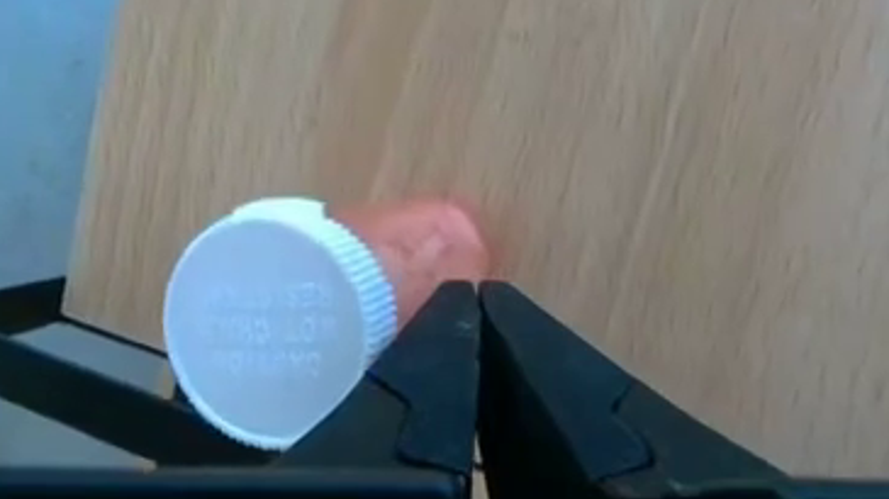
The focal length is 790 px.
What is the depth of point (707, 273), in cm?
12.9
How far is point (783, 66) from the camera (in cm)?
12.3
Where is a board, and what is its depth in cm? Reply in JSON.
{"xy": [714, 1], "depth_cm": 12.6}
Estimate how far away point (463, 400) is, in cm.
7.1
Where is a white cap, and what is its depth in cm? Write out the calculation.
Location: (281, 305)
Endpoints: (193, 400), (348, 232)
Size in the image = √((348 - 193)² + (400 - 232)²) = 229 px
Real size ≈ 2.6 cm
Depth = focal length × real size / size in the image = 790 × 2.6 / 229 = 9.0 cm
